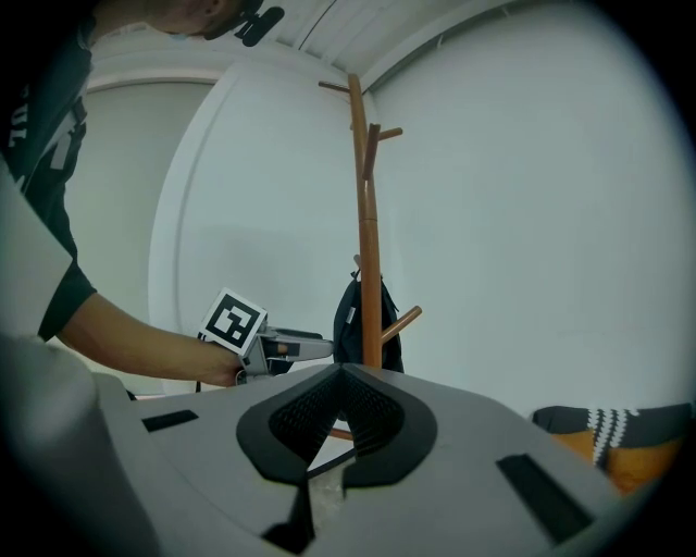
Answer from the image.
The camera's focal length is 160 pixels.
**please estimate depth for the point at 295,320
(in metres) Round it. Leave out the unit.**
0.65

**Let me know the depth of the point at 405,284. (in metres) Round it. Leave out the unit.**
0.81

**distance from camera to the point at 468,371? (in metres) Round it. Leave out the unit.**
0.56

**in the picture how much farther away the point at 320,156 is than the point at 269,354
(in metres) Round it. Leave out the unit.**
0.50

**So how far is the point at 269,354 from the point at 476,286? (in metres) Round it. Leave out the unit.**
0.72

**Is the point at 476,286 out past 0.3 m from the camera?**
Yes

